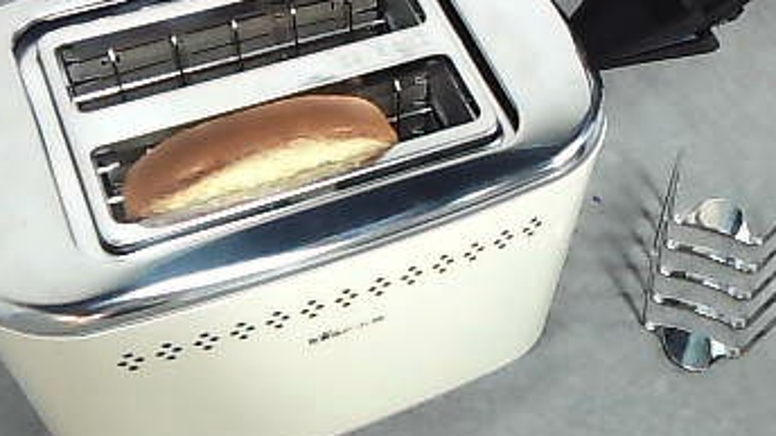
Input: which one is shorter in length in real life, the bread or the toaster?
Output: bread
Input: Does the toaster need to move down or up in the image so that it reaches the bread?
Output: up
Input: Tell me which way the bread should move sideways to be centred in the frame.
Output: right
